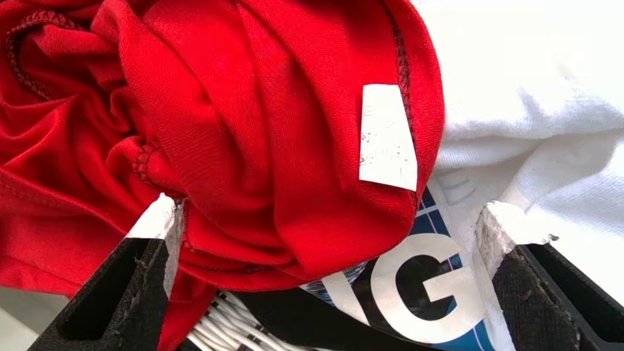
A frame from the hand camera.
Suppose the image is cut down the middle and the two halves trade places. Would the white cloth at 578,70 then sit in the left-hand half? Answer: yes
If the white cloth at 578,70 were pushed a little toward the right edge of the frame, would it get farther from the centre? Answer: yes
